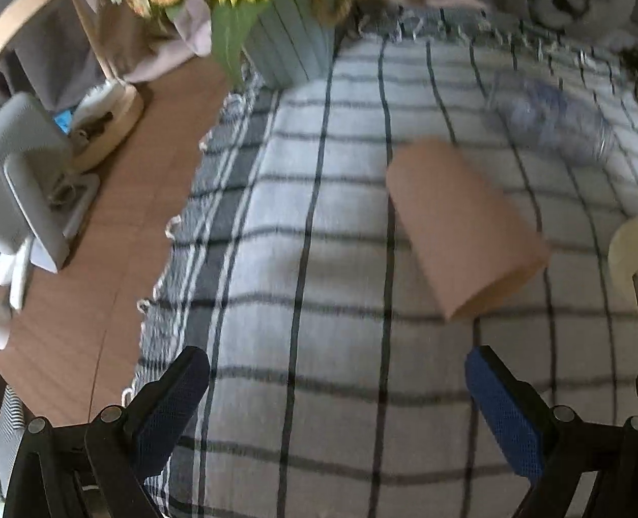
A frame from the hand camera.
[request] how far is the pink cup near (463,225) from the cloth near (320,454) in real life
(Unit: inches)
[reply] 6.3
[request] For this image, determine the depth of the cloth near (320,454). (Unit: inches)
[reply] 6.6
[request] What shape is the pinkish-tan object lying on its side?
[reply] Cylindrical
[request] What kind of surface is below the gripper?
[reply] A checked, fringed cloth
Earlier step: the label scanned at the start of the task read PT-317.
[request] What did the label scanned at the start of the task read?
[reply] The label read PT-317.
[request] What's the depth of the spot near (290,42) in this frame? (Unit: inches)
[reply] 10.4
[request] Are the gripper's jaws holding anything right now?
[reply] No, the space between the jaws is empty.
